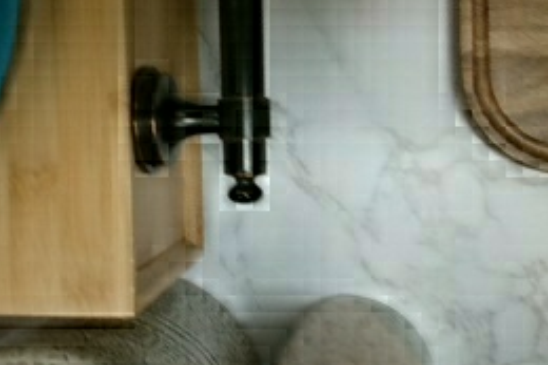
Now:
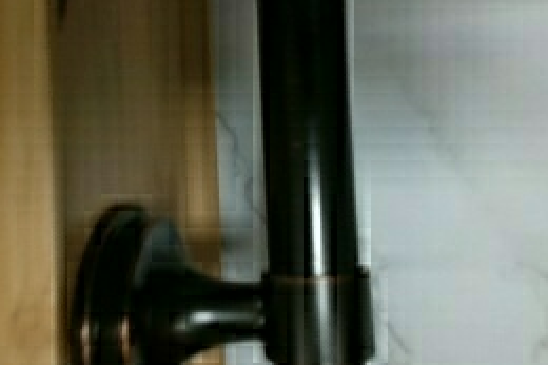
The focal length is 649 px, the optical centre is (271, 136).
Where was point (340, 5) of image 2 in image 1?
out of view
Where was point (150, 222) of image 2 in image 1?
[161, 74]
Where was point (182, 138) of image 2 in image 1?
[177, 40]
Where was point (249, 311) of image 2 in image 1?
[211, 118]
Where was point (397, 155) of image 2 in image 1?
[306, 57]
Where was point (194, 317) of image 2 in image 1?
[184, 120]
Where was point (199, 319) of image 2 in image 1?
[186, 121]
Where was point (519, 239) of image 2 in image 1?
[374, 108]
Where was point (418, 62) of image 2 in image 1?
[320, 1]
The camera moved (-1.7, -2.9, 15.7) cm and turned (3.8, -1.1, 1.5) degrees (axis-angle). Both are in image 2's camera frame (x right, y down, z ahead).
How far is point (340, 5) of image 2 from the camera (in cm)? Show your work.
Same point in image 1: out of view, so can't triangulate
Estimated depth ~ 15.1 cm
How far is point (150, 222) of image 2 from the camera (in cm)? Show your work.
Same point in image 1: (161, 74)
Lens distortion: small
Corrected for the turn = (161, 74) rotated by (-3.8, 1.1, -1.5) degrees = (173, 120)
Parallax in y = 120 - 222 = -102 px
Pixels from centre = 120 - 136 = -16 px
Depth = (focal length * move down - pixels from centre * move ahead) / parallax = (649 * (-2.9) - (-16) * 15.7) / (-102) = (-1882.1 - (-251.2)) / (-102) = -1630.9 / (-102) = 16.0 cm
